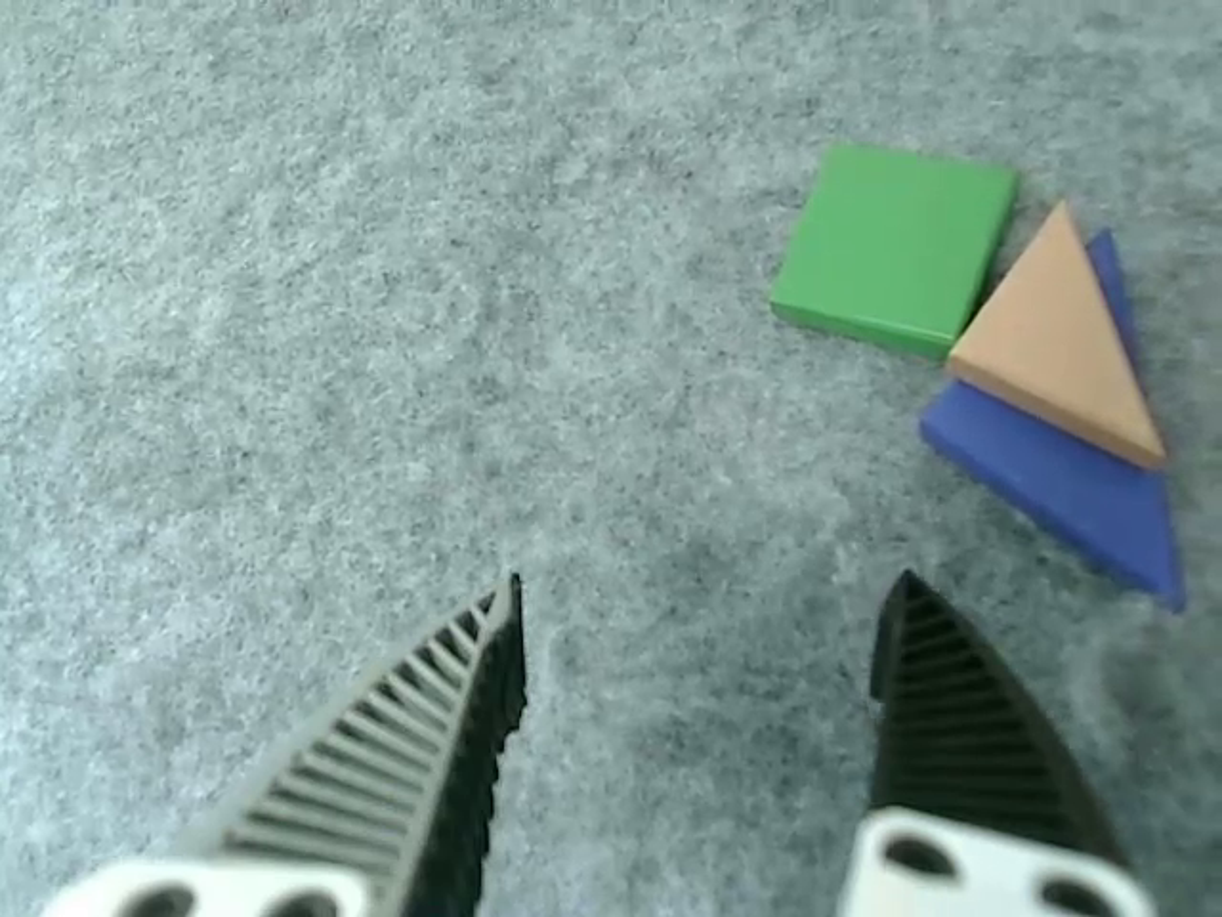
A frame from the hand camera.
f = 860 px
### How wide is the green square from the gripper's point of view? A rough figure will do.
4cm.

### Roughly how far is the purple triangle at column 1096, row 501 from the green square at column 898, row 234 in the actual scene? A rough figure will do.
6cm.

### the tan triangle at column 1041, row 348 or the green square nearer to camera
The tan triangle.

